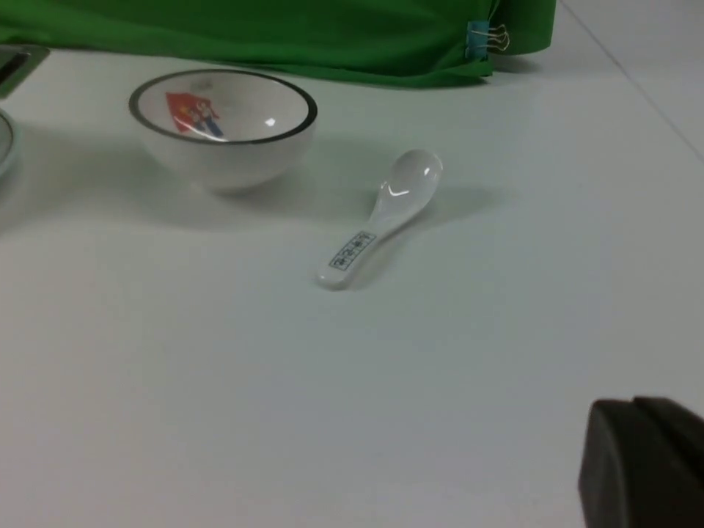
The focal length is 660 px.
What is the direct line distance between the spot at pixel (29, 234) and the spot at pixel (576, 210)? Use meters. 0.342m
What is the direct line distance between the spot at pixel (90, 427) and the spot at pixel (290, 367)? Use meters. 0.088m
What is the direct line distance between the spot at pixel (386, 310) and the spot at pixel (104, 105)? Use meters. 0.308m
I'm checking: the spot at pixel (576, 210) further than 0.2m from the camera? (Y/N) Y
